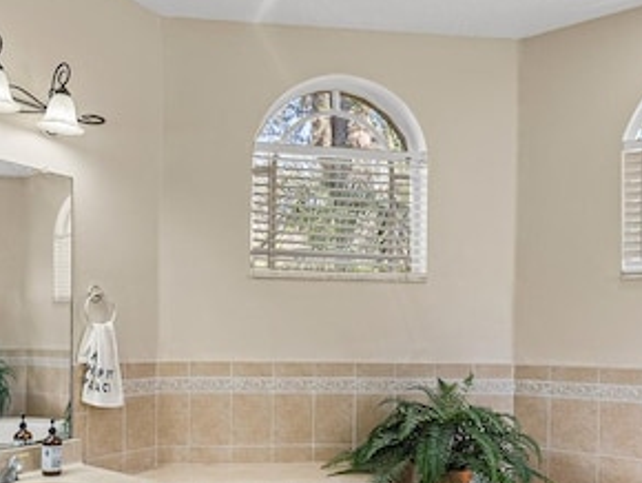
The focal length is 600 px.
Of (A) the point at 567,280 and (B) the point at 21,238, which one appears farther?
(A) the point at 567,280

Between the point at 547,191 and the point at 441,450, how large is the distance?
138cm

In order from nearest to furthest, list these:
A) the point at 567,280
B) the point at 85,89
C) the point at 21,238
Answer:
1. the point at 21,238
2. the point at 85,89
3. the point at 567,280

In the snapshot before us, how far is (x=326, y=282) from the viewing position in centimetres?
291

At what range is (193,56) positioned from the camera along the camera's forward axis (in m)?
2.87

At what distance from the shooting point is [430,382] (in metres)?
2.92

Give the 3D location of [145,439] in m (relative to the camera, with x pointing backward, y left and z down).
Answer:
(-2.44, 0.77, 0.86)

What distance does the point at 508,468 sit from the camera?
2.41 metres

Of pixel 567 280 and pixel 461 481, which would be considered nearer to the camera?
pixel 461 481

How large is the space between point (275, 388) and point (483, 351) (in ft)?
3.36

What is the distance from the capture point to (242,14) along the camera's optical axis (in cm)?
289

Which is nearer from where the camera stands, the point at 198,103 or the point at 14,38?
the point at 14,38

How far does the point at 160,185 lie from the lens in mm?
2737

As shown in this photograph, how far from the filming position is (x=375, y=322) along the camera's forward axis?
115 inches

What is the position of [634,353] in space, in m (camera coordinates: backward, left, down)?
(-2.84, -1.31, 0.51)

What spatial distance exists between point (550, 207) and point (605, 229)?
25 centimetres

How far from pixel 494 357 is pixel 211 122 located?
1.74 metres

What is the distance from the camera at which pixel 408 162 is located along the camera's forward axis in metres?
3.15

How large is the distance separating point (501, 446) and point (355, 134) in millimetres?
1587

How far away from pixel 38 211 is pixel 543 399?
2378mm

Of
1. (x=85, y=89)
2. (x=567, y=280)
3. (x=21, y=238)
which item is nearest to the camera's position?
(x=21, y=238)

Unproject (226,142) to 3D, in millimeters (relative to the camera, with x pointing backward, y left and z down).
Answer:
(-2864, 454, -442)

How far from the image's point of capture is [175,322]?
8.73 feet
